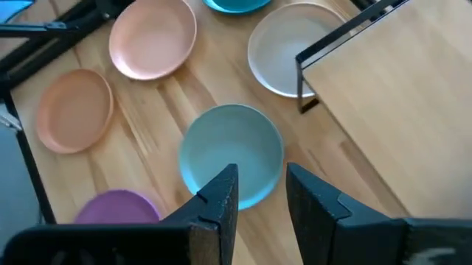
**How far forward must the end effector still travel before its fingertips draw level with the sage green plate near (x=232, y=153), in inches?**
~11.8 inches

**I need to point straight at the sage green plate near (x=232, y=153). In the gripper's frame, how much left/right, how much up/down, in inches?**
1.0 inches left, then 5.2 inches down

